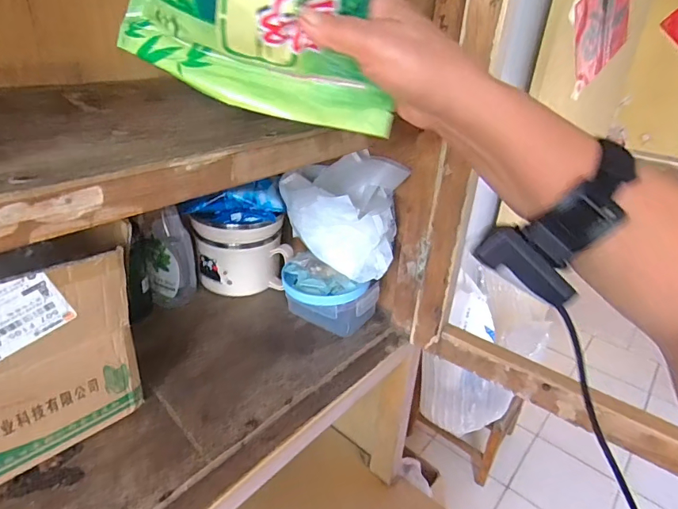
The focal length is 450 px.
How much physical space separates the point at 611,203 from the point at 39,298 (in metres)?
0.409

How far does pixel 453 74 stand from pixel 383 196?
11.81 inches

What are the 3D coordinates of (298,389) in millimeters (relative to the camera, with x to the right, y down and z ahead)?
(-48, 158, 524)

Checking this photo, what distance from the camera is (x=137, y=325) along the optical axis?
0.598 metres

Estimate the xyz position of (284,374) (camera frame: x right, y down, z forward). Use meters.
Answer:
(-0.066, 0.146, 0.544)

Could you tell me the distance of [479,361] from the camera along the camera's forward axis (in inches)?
21.93

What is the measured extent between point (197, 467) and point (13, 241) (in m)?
0.287

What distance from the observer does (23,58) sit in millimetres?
476

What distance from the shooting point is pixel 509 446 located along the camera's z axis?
63.99 inches

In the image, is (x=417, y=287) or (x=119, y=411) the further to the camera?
(x=417, y=287)

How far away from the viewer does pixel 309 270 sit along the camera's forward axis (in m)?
0.609

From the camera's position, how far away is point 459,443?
1627 mm

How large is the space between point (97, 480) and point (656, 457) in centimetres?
54.5

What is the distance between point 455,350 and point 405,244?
149 mm

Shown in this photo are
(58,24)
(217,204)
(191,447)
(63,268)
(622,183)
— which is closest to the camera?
(622,183)

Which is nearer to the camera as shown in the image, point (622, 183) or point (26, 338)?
point (622, 183)

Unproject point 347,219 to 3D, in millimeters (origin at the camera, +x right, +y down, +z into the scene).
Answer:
(10, -43, 539)

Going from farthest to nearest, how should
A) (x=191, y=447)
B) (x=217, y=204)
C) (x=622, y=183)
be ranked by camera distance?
1. (x=217, y=204)
2. (x=191, y=447)
3. (x=622, y=183)

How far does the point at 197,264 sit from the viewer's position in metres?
0.665

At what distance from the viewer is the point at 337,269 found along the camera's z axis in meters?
0.582

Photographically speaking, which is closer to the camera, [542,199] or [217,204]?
[542,199]

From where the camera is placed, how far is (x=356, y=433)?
82.4cm

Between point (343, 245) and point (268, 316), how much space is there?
0.571 ft
